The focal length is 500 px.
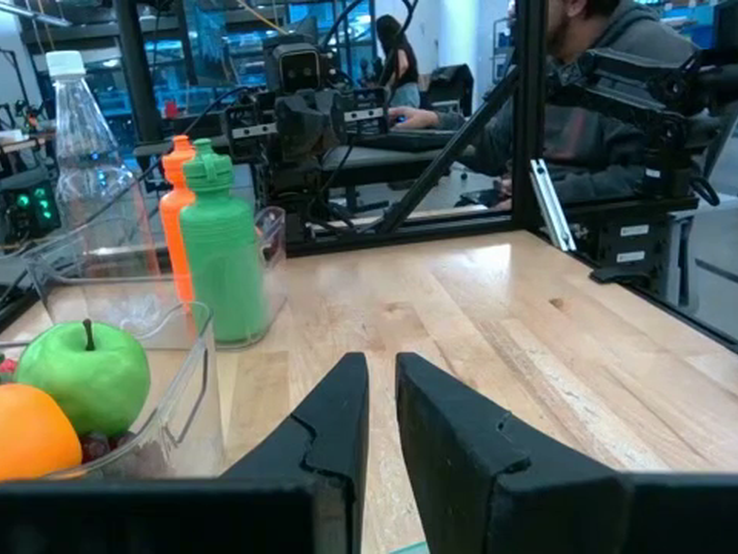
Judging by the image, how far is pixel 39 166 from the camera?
14.754 feet

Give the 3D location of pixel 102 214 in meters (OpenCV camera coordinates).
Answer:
(-0.275, -0.064, 0.493)

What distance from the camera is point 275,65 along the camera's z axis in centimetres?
55.5

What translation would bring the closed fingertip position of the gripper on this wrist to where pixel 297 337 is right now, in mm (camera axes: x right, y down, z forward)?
(-79, 45, 417)

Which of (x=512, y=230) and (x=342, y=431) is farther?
(x=512, y=230)

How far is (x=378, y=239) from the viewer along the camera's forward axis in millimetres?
795

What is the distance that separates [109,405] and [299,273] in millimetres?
443

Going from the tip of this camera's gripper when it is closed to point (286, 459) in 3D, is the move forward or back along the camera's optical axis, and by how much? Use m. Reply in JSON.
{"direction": "back", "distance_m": 0.049}

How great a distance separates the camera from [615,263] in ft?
2.835

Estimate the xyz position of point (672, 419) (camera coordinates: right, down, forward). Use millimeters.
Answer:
(216, 102, 370)

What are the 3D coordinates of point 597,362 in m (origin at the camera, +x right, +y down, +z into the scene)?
(0.198, 0.075, 0.447)

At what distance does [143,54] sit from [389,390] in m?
1.060

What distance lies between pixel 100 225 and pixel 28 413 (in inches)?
11.92

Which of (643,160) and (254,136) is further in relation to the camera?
(643,160)

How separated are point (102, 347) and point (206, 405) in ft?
0.249

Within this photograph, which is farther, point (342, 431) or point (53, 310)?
point (53, 310)

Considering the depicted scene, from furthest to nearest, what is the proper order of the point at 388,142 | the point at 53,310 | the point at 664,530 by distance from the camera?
the point at 388,142 > the point at 53,310 > the point at 664,530

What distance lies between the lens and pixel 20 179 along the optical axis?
4.187m

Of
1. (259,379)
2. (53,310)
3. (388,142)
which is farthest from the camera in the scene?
(388,142)

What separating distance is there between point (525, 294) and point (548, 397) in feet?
0.673

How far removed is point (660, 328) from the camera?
1.627ft

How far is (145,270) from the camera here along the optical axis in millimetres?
542

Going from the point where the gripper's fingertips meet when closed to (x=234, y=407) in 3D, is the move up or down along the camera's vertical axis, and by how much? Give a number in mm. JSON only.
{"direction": "down", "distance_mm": 90}

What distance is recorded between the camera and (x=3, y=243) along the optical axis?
3919mm

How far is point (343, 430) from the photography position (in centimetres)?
7.0

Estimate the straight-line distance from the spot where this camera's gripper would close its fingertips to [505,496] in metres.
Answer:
0.056

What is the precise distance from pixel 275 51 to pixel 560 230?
1.504 ft
